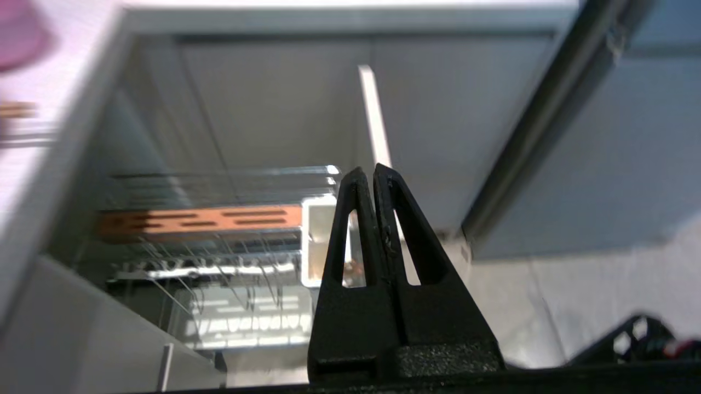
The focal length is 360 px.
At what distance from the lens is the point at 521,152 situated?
817 mm

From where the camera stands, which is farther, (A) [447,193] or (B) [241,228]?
(A) [447,193]

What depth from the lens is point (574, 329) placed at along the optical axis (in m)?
1.078

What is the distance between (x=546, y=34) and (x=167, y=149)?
2.460 feet

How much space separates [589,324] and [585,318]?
0.019m

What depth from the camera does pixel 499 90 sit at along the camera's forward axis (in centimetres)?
70.5

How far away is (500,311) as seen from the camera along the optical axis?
42.84 inches

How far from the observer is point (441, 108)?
2.408 ft

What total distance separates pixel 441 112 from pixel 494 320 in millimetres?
693

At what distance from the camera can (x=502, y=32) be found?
607 mm

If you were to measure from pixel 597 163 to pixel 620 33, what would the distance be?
0.345 m

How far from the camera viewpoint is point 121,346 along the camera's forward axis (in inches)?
19.90

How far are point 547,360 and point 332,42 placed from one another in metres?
1.056

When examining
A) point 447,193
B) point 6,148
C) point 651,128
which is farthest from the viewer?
point 447,193

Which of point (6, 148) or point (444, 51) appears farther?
point (444, 51)

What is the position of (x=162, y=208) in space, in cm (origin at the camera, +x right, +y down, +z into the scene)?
(-39.4, 1.6, 74.0)

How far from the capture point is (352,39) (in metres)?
0.597

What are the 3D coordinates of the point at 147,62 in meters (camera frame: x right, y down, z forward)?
(-0.342, -0.236, 0.593)

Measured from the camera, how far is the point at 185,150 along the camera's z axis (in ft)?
2.504

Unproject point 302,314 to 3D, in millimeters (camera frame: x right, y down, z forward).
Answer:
(-125, 300, 929)

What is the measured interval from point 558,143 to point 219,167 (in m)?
0.754

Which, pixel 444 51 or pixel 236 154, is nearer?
pixel 444 51

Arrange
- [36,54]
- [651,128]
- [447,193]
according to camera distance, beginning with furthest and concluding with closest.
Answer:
[447,193], [651,128], [36,54]
